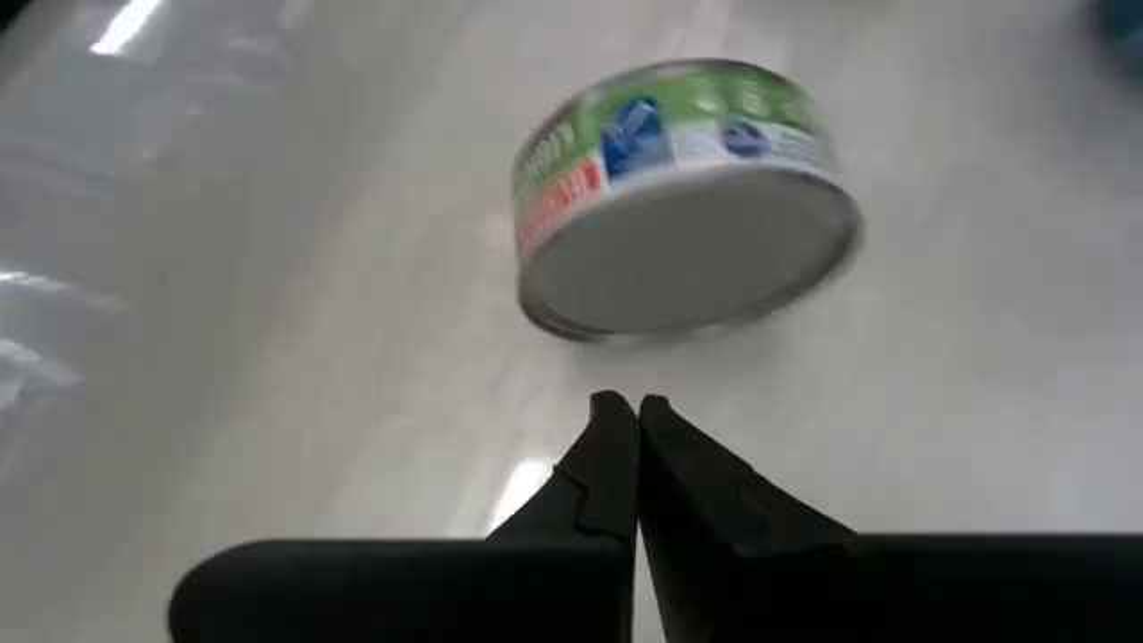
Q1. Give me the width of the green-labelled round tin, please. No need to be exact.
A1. 7 cm

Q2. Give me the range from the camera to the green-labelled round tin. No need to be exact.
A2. 12 cm

